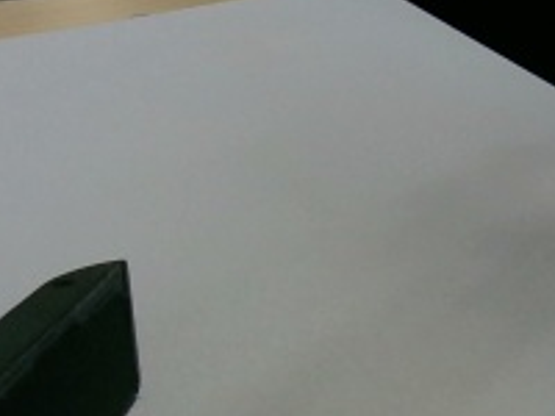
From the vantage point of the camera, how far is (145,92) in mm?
426

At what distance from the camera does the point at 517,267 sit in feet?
1.137

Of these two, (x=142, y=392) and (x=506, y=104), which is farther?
(x=506, y=104)

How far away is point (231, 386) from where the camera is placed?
26.1cm

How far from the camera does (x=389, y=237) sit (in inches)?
13.80

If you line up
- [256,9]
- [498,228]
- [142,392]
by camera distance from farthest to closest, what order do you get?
[256,9]
[498,228]
[142,392]

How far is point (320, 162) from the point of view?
0.395 metres

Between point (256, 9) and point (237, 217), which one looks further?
point (256, 9)

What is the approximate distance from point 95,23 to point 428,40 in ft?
0.972

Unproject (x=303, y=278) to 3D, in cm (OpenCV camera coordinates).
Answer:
(1.5, 3.7, 31.5)

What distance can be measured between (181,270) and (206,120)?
136 millimetres

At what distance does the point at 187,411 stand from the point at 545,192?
0.293 metres

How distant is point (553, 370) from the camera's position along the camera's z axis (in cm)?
29.1

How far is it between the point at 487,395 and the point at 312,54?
328 millimetres

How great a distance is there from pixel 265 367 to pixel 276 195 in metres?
0.123

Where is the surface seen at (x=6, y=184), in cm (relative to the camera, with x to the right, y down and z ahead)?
(-14.2, -1.2, 33.7)

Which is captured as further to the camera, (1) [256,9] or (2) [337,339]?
(1) [256,9]

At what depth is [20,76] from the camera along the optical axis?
41.8cm

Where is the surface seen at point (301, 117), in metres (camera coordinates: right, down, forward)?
(0.018, -0.063, 0.432)

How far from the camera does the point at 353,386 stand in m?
0.269

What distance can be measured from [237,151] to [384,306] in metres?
0.145

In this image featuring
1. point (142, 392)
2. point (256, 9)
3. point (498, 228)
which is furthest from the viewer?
point (256, 9)

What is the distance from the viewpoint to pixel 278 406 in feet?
0.843
